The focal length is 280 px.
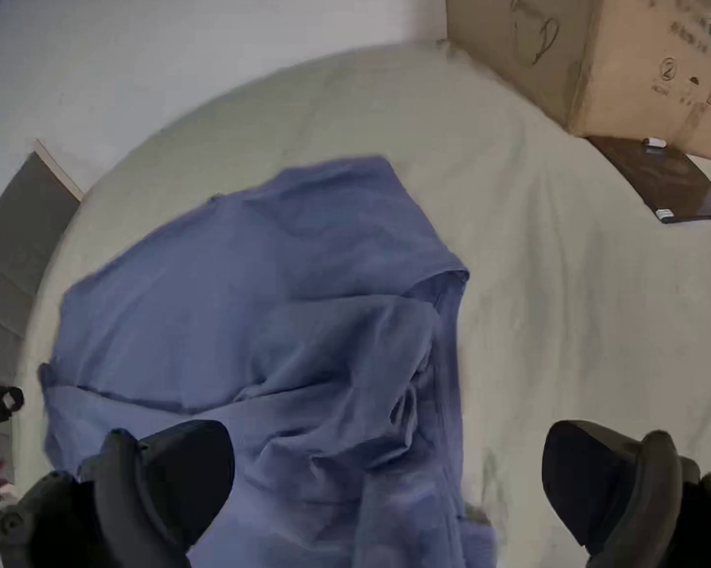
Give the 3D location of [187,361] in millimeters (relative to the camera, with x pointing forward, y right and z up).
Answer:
(236, -167, -74)

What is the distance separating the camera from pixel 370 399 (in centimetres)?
17.3

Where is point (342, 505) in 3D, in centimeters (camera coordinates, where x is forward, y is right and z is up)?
(14.9, -1.3, -14.9)

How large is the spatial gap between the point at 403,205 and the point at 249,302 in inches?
6.39

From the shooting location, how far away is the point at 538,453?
0.120m

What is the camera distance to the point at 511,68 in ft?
1.098

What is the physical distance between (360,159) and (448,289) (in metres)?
0.164

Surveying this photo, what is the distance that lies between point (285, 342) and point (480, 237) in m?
0.175

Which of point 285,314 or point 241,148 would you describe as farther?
point 241,148

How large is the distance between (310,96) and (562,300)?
19.54 inches

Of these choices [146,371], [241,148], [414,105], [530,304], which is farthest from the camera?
[241,148]

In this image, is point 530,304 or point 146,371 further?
point 146,371

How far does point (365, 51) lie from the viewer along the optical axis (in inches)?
21.93

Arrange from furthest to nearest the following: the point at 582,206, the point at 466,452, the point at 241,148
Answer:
the point at 241,148 → the point at 582,206 → the point at 466,452

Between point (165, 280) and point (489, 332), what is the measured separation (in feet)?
1.107

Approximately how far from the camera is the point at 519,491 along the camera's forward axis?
0.367 ft

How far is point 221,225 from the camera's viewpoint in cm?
26.4

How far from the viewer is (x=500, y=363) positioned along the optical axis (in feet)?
0.506

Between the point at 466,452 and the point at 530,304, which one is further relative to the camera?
the point at 530,304

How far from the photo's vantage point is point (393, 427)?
16.3 cm

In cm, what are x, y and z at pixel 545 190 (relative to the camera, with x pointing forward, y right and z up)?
(21.4, 17.9, 9.2)

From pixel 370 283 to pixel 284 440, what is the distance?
129 millimetres

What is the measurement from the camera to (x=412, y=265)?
192 millimetres
